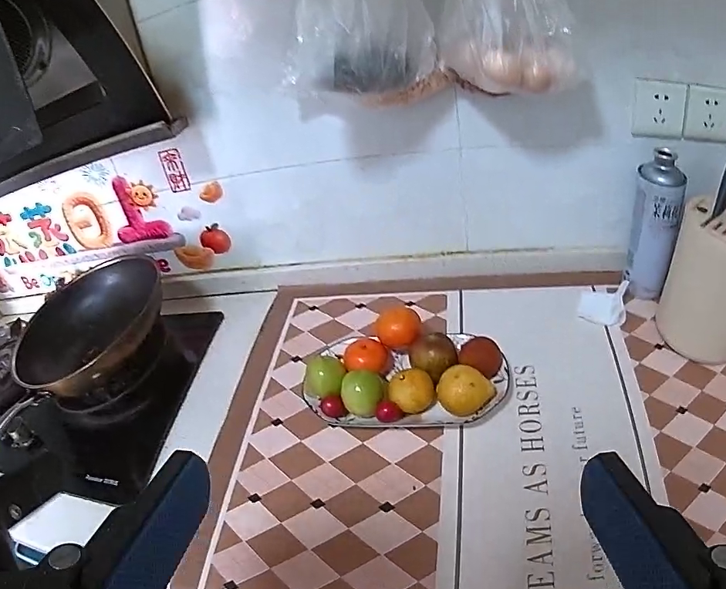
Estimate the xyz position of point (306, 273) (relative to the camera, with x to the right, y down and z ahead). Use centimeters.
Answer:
(-10.1, -3.8, 85.2)

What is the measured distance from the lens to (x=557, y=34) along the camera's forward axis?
1.499 ft

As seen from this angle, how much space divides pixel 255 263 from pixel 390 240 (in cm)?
25.4

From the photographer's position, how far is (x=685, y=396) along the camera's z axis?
525 millimetres

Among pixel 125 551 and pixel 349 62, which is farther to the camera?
pixel 349 62

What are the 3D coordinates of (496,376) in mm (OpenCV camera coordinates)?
(174, 107, 600)

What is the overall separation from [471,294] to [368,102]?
352 millimetres

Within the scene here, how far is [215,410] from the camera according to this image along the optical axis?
669 mm

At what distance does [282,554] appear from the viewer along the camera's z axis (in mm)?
476

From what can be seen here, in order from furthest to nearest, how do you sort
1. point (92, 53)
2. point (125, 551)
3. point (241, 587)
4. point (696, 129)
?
point (696, 129)
point (92, 53)
point (241, 587)
point (125, 551)

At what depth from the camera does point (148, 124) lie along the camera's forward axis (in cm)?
61.2

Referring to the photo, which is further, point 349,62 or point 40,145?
point 40,145

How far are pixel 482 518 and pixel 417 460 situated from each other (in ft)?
0.363

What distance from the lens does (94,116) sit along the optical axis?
0.600 m

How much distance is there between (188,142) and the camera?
0.719 m

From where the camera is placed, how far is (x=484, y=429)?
1.847 ft

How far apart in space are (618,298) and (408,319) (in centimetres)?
32.3

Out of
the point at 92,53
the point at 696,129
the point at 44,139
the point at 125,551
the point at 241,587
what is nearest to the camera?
the point at 125,551

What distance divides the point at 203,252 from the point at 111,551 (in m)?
0.841

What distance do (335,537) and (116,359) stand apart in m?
0.384

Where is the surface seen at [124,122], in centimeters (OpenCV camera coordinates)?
(-35.3, -25.7, 60.8)

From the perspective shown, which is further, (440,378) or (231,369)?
(231,369)

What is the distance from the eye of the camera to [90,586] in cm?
6.4
